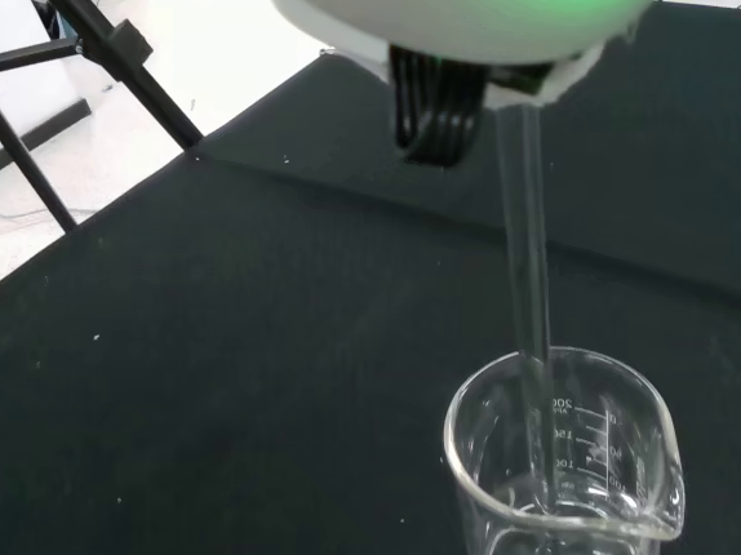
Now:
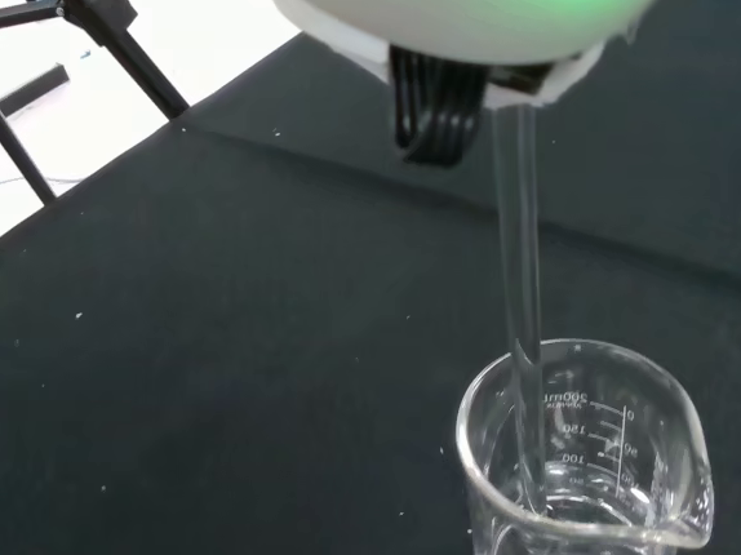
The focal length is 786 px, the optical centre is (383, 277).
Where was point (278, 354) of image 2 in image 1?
[285, 371]
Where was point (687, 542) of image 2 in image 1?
[661, 535]
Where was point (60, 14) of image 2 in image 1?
[79, 52]
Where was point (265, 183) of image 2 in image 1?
[274, 208]
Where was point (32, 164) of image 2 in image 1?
[55, 195]
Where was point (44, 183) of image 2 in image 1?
[67, 214]
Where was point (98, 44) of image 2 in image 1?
[116, 80]
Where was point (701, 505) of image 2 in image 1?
[673, 501]
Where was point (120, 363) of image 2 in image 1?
[136, 382]
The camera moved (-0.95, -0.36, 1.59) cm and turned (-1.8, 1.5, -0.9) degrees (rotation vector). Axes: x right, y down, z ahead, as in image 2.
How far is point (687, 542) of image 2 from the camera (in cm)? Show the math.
In image 1: (661, 535)
Lens distortion: small
Without the rotation = (661, 535) rotated by (1.8, -1.5, 0.9) degrees = (632, 510)
Disparity in x = 632 - 687 = -55 px
Pixels from centre = 632 - 383 = 249 px
Depth = (focal length * move right - pixels from centre * move ahead) / disparity = (786 * (-0.95) - 249 * 1.59) / (-55) = (-746.7 - 395.91) / (-55) = -1142.61 / (-55) = 20.8 cm
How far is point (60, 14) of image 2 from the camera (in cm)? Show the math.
In image 1: (79, 52)
Lens distortion: small
Without the rotation = (79, 52) rotated by (1.8, -1.5, 0.9) degrees = (56, 17)
Disparity in x = 56 - 60 = -4 px, too small to triangulate
Depth: about 57.3 cm
